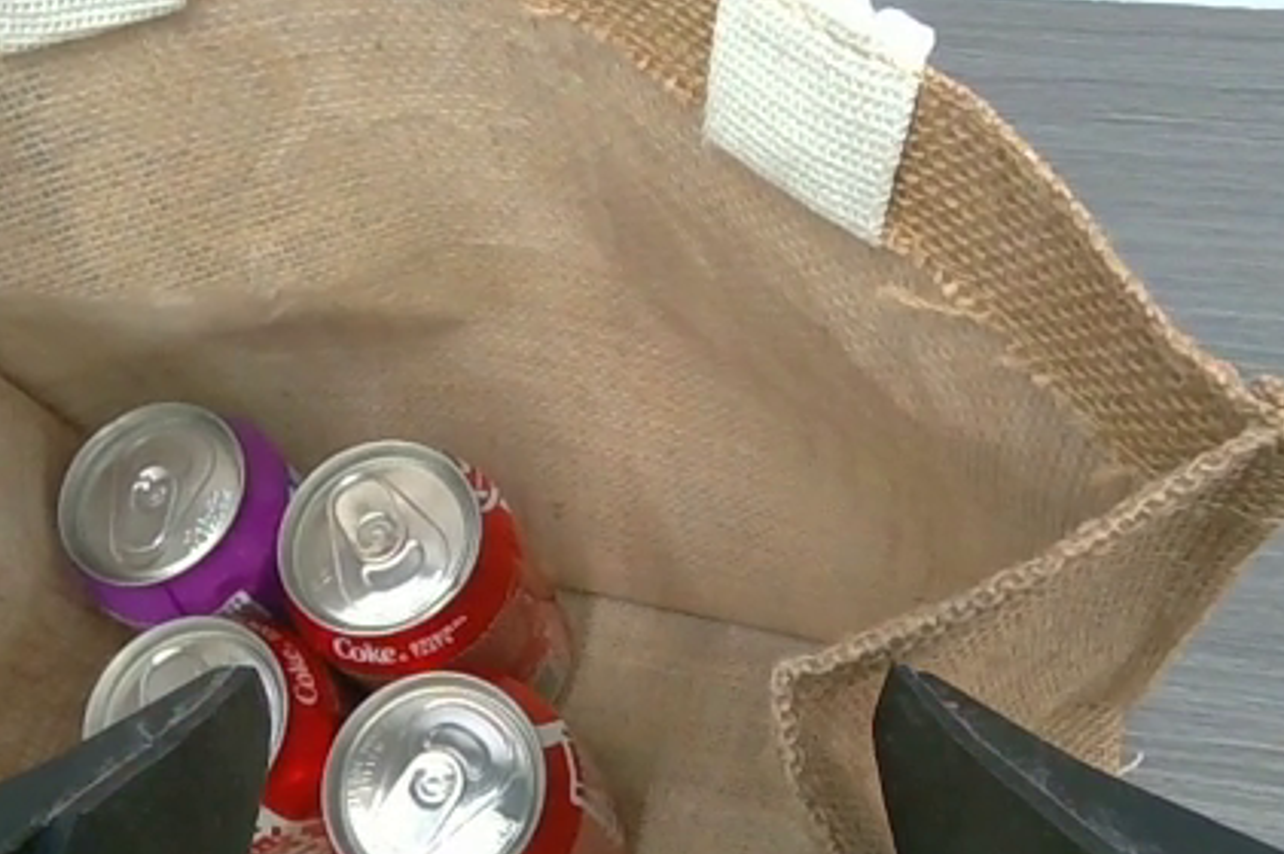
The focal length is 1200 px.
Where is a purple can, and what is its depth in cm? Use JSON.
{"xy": [178, 492], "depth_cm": 32.0}
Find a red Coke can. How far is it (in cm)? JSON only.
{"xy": [401, 553], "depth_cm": 30.4}
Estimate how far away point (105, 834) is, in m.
0.102
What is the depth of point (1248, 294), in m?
0.415
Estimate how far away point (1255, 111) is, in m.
0.441
